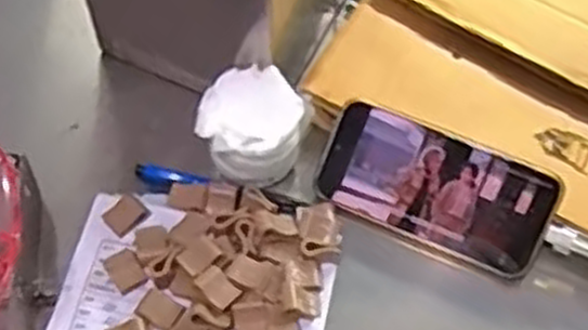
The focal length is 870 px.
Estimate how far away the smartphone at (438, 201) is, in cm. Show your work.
Opposite edges: (326, 146), (546, 232)
Actual size parallel to the image plane ≈ 16.1 cm
Size in pixels = sqrt((546 - 326)^2 + (232 - 146)^2) = 236 px
Depth = focal length * actual size / size in pixels = 870 * 16.1 / 236 = 59.4 cm
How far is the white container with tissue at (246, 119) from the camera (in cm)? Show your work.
Opposite edges: (255, 65), (255, 187)
Actual size parallel to the image plane ≈ 8.5 cm
Size in pixels = 187 - 65 = 122 px
Depth = focal length * actual size / size in pixels = 870 * 8.5 / 122 = 60.6 cm
